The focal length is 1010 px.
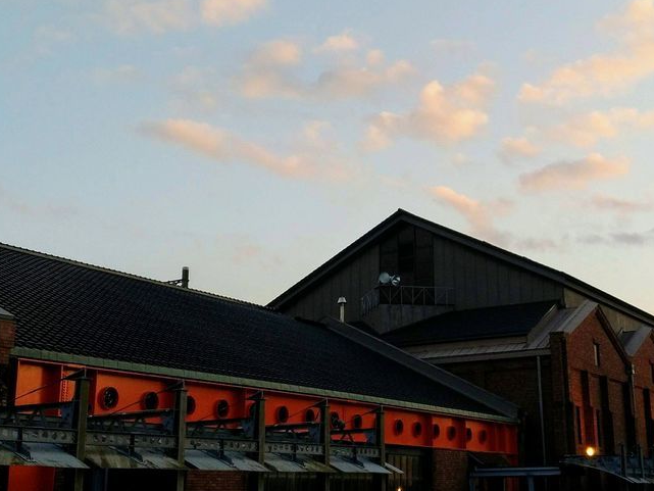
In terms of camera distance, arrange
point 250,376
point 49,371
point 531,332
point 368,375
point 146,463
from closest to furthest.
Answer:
1. point 146,463
2. point 49,371
3. point 250,376
4. point 368,375
5. point 531,332

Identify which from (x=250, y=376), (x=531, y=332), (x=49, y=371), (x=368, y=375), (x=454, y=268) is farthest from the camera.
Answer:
(x=454, y=268)

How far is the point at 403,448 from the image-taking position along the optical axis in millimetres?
32942

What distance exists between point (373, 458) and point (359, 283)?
95.6 feet

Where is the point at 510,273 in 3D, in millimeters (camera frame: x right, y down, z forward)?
(9024, 1366, 48998)

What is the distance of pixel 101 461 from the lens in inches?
674

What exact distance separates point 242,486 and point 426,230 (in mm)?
27594

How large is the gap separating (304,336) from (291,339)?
87.0 inches

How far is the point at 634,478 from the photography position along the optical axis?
36.8 metres

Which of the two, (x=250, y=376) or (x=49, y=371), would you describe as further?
(x=250, y=376)

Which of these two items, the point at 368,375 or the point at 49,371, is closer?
the point at 49,371

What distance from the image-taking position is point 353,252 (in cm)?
5358

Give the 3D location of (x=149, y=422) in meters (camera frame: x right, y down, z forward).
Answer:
(-3.98, 3.98, 23.51)

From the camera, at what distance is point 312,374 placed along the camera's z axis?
31.1 metres

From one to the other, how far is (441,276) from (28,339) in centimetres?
3194

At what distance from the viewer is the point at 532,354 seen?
42.1 meters

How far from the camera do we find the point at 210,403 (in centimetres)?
2557

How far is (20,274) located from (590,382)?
1058 inches

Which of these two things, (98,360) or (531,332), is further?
(531,332)

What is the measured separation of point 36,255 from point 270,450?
12101 mm

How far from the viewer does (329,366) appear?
34045 millimetres

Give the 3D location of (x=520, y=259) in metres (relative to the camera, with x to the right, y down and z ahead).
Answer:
(9.43, 0.71, 48.46)

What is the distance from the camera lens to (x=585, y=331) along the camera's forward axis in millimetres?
44213
